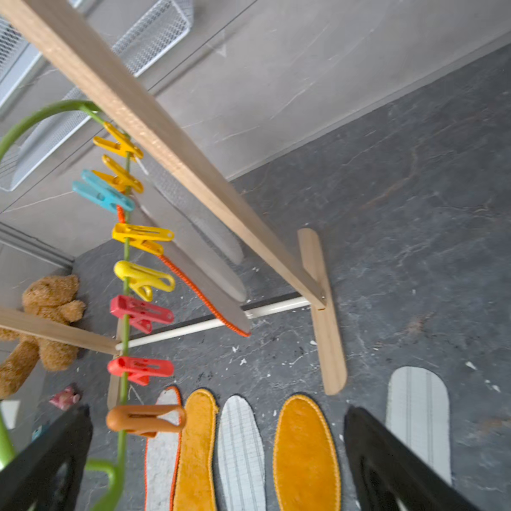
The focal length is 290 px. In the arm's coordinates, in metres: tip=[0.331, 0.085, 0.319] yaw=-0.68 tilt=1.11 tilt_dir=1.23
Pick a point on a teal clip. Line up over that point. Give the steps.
Teal clip: pixel (98, 190)
Where the gripper would land: (378, 436)
Gap right in the image: about -0.148 m
Gap up in the image: about 0.178 m
Image right, in the arm's axes = (cos(yaw), sin(yaw)) = (cos(-0.68), sin(-0.68)) = (0.778, -0.629)
Image up, in the arm's axes = (-sin(yaw), cos(yaw)) = (0.629, 0.778)
Move = gap right * image right + gap up * image up = -0.148 * (0.778, -0.629) + 0.178 * (0.629, 0.778) = (-0.003, 0.232) m
New position = tip + move = (0.331, 0.085) + (-0.003, 0.232) = (0.328, 0.317) m
Distance to move = sqrt((-0.003)^2 + 0.232^2) = 0.232 m
Already lined up (within 0.02 m)? 0.232 >= 0.02, so no
